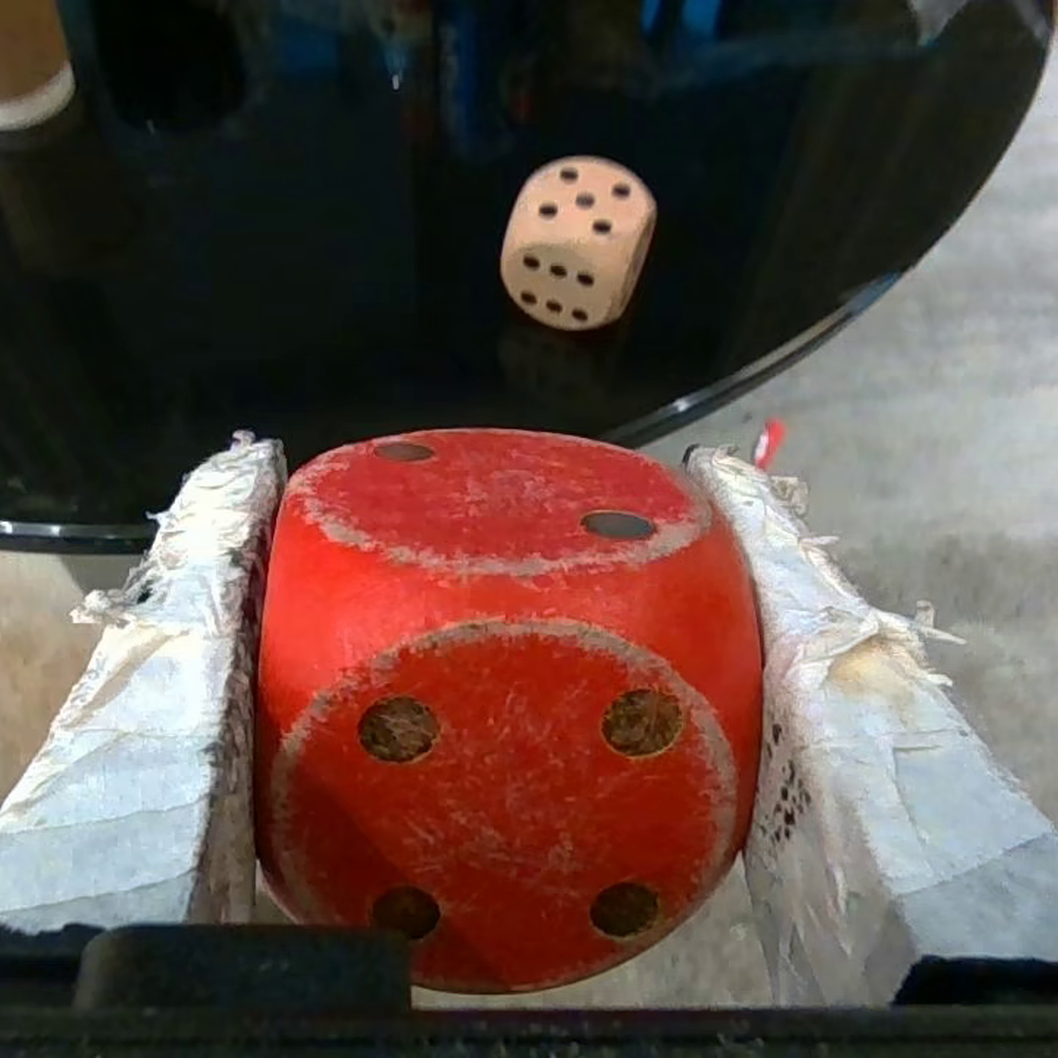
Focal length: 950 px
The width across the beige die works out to 54 mm.
